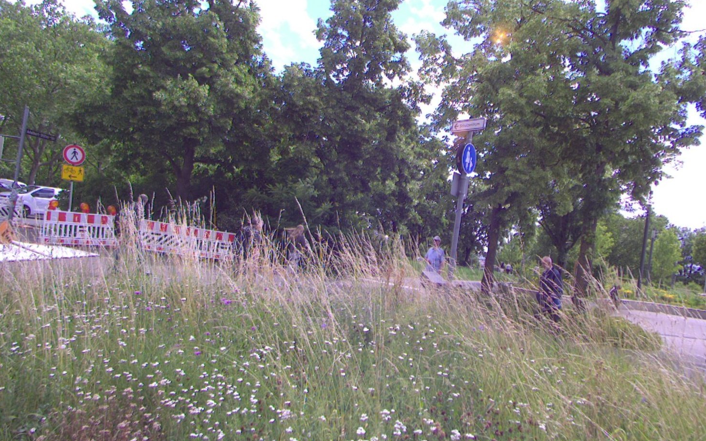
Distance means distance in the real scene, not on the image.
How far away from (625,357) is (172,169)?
74.3ft

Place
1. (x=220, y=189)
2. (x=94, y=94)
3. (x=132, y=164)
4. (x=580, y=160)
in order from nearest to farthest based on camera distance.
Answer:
(x=580, y=160)
(x=94, y=94)
(x=220, y=189)
(x=132, y=164)

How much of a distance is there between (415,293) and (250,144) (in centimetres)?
1361

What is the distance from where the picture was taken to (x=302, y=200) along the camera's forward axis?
16.7 m

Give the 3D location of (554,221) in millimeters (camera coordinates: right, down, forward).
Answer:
(11785, 83, 26888)

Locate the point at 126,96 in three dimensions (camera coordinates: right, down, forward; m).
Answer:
(-7.50, -3.94, 16.67)

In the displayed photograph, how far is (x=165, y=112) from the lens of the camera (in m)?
16.6

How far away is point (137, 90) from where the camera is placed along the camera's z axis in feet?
52.9

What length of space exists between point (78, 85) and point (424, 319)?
15993mm

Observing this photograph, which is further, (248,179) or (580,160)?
(248,179)

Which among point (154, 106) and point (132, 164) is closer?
point (154, 106)

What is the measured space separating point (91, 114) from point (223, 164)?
4879mm

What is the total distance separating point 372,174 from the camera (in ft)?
60.1

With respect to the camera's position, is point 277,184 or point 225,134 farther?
point 277,184

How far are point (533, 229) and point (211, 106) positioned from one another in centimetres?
1199

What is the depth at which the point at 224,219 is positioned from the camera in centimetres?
1734

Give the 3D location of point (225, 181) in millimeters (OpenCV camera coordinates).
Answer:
(-5730, -1701, 22142)

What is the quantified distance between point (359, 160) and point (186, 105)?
6.64 m

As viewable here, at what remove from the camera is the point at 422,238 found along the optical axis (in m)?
46.7

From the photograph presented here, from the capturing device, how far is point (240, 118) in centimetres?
1782

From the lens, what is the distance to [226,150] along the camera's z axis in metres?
17.5

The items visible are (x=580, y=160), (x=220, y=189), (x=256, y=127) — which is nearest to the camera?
(x=580, y=160)

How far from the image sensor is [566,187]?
46.2ft
